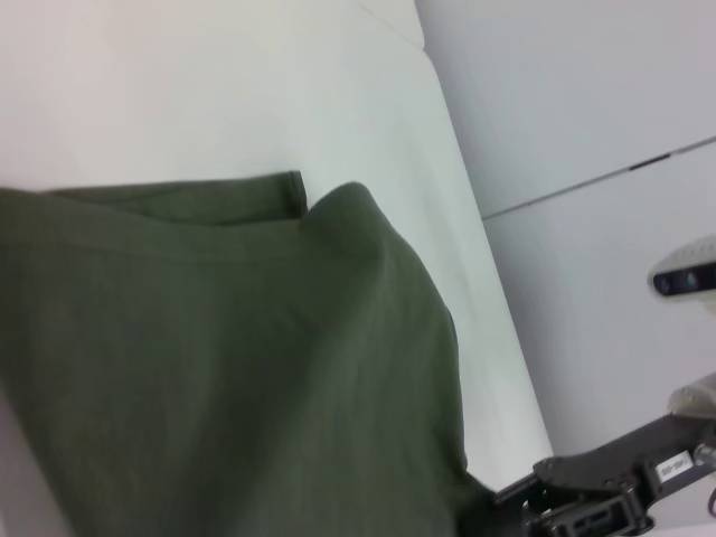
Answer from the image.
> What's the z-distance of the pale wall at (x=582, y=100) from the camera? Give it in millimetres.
724 mm.
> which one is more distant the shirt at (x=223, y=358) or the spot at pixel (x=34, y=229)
The shirt at (x=223, y=358).
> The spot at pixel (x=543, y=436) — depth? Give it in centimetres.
71.8 cm.
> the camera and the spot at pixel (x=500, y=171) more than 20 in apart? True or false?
True.
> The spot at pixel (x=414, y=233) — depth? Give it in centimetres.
56.3 cm.
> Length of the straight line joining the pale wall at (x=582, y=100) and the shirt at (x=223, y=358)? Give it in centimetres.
58.2 cm.
